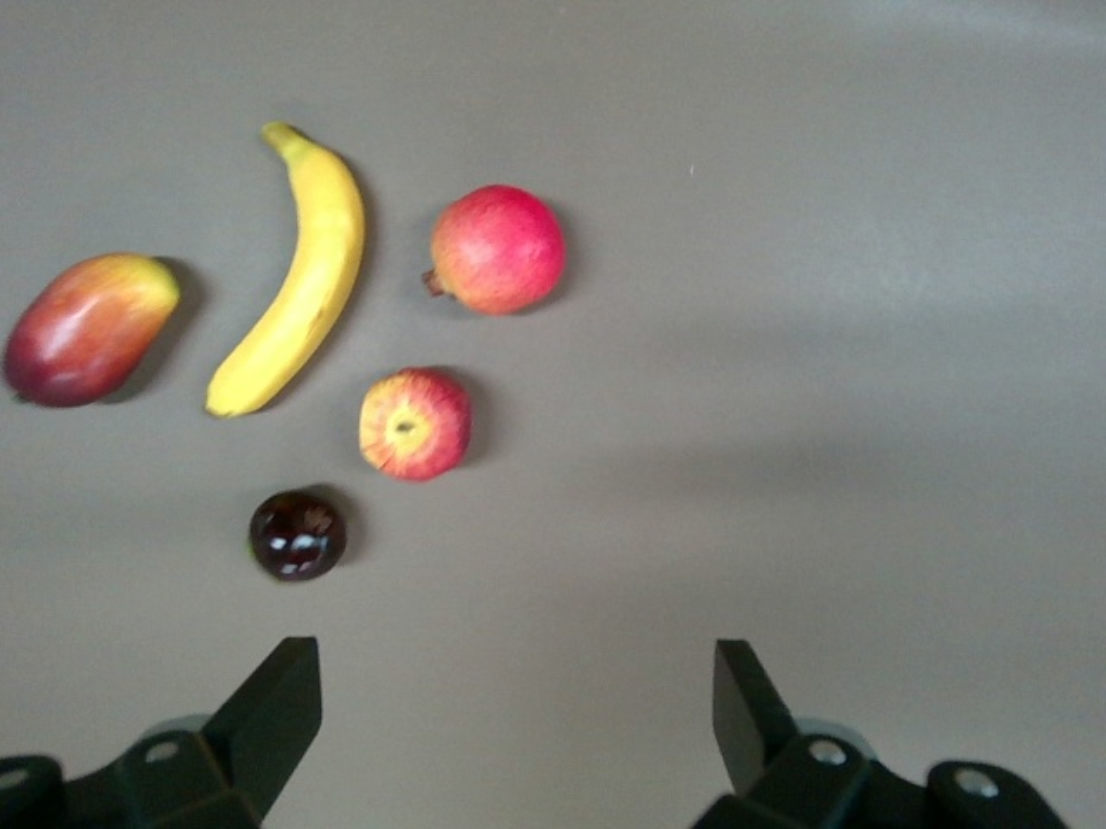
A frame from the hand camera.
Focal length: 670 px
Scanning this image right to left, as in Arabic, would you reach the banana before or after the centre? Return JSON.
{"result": "after"}
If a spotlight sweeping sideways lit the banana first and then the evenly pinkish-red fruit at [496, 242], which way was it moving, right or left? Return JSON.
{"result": "right"}
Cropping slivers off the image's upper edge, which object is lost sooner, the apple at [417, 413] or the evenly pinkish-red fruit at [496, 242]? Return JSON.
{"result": "the evenly pinkish-red fruit"}
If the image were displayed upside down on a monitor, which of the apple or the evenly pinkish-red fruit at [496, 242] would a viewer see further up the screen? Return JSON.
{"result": "the apple"}
